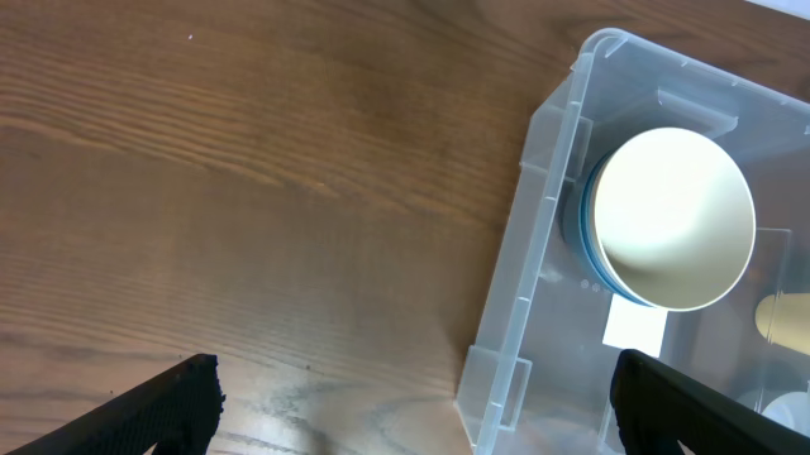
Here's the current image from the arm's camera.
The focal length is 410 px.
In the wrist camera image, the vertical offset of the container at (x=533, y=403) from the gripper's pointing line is 11.7 in down.
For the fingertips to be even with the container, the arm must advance 9.8 in.
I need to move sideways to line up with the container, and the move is 5.5 in to the right.
